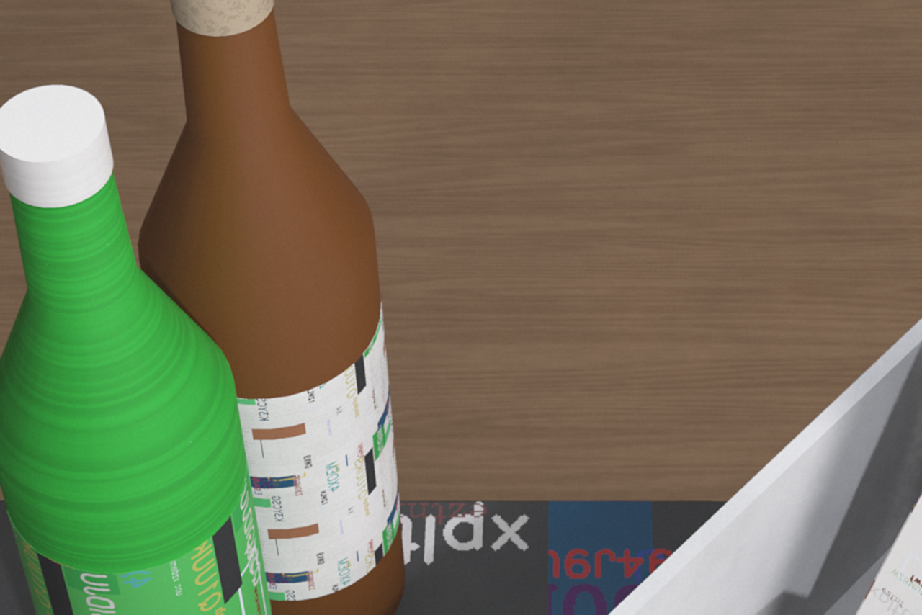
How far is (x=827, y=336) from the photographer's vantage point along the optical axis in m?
1.88

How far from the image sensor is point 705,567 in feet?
2.58

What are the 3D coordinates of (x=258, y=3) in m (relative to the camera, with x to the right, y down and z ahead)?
(-0.058, -0.087, 0.703)

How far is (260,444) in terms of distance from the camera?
804mm

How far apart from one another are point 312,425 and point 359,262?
0.06 metres

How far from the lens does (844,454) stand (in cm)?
83.2

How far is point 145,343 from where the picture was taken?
2.312ft

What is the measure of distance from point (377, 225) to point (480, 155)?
0.12m

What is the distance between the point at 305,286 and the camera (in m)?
0.76

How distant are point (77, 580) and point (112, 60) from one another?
142.4 centimetres

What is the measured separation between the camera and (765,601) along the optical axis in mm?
846

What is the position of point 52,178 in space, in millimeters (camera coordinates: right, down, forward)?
(-109, -34, 652)

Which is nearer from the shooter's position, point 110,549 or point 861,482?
point 110,549

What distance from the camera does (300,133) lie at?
2.465 feet

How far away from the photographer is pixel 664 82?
208.4cm

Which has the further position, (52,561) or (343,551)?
(343,551)

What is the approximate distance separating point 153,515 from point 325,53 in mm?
1426

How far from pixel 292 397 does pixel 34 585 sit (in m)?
0.10

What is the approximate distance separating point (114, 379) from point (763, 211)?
1.32 metres

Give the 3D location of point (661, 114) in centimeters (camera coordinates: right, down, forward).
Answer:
(16.8, -16.2, 205.7)
